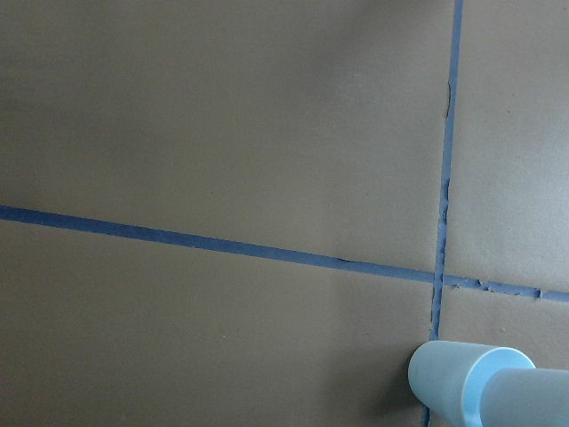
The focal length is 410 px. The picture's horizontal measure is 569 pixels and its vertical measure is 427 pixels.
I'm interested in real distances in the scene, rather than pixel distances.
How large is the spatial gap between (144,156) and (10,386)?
0.621 ft

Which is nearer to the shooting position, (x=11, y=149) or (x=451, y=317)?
(x=11, y=149)

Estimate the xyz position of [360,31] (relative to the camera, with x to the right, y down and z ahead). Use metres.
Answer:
(0.072, -0.176, 0.394)

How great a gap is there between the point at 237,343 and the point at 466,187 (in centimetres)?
26.8

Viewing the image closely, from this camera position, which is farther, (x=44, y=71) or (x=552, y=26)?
(x=552, y=26)

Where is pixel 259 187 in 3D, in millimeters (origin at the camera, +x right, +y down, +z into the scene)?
(-22, -24, 351)

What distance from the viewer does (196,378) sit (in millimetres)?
324

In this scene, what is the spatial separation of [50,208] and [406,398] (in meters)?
0.339

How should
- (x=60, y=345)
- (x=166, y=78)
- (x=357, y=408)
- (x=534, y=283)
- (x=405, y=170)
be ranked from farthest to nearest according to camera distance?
(x=534, y=283)
(x=405, y=170)
(x=357, y=408)
(x=166, y=78)
(x=60, y=345)

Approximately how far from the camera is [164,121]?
33.3 centimetres

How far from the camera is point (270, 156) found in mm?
357

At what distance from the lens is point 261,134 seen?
356 mm

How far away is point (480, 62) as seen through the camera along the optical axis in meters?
0.433

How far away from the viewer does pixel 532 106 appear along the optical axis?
449mm

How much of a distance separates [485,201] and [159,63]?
0.335 metres

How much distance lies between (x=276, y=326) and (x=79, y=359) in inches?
5.93

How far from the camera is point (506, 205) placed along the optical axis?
1.401 feet

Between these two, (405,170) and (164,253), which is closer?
(164,253)

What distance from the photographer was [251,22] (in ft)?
1.188

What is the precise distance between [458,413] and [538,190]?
0.265m

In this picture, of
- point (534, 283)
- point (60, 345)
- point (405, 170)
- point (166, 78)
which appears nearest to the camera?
point (60, 345)

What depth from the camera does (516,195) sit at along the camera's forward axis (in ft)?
1.417

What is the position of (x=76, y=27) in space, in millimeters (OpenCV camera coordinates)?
(-162, -147, 320)
